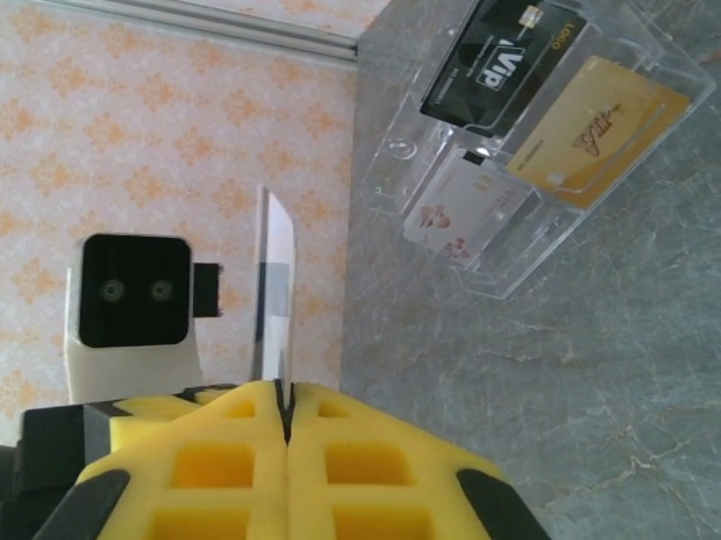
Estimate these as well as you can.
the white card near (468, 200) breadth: 6.1 cm.
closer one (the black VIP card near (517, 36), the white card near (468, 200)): The black VIP card.
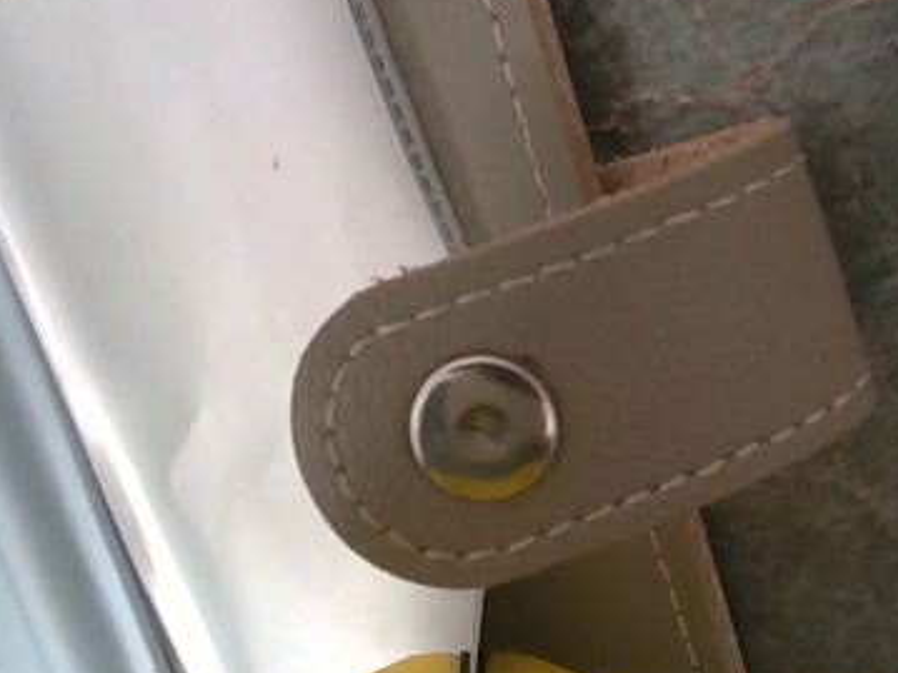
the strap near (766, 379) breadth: 2.3 cm.
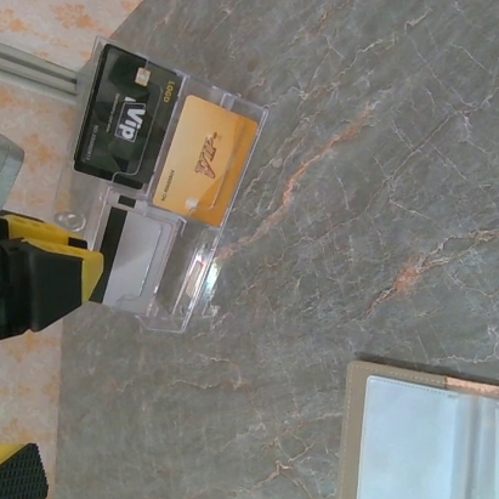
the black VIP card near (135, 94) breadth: 5.8 cm.
